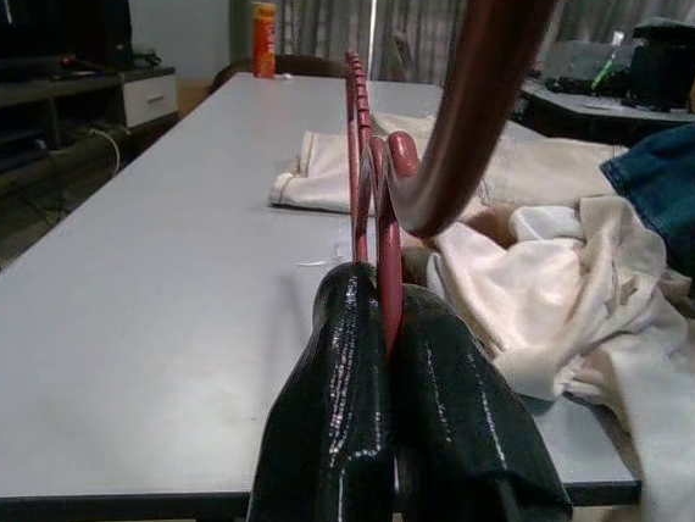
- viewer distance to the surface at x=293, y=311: 32cm.
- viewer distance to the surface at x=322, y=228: 44cm.
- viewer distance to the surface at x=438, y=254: 32cm.
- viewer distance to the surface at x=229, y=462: 22cm.
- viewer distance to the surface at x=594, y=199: 36cm.
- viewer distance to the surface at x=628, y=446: 24cm.
